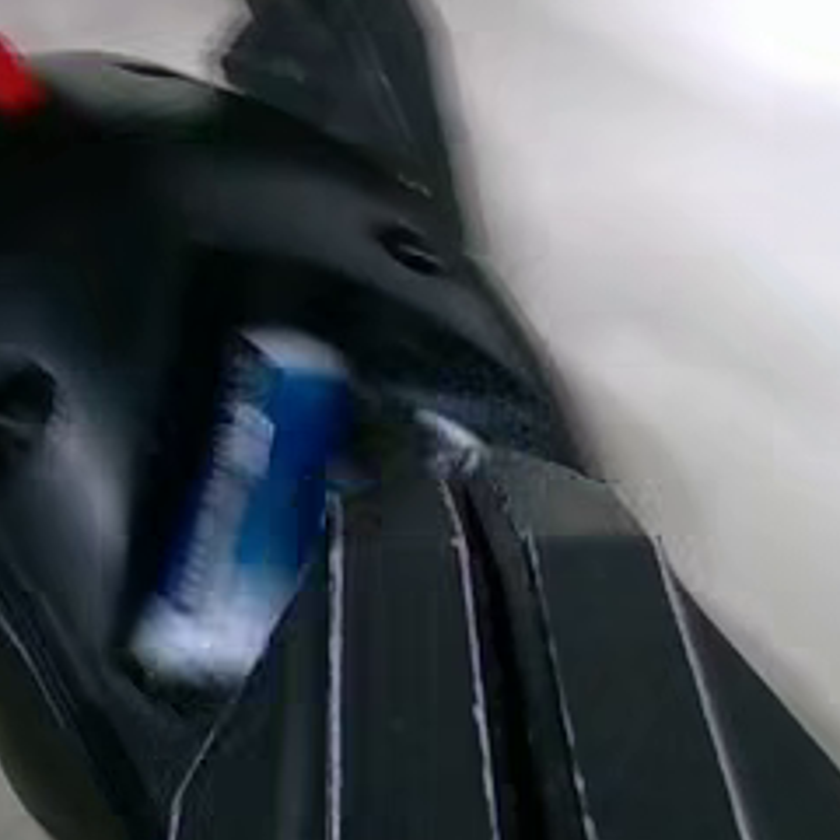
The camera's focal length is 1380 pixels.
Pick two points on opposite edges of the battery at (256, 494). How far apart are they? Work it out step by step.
Real span ≈ 3.2 cm
Opposite edges: (191, 683), (310, 339)
Apparent span = √((310 - 191)² + (683 - 339)²) = 364 px
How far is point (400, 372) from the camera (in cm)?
12.3
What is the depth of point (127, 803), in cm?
10.4
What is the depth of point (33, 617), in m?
0.11
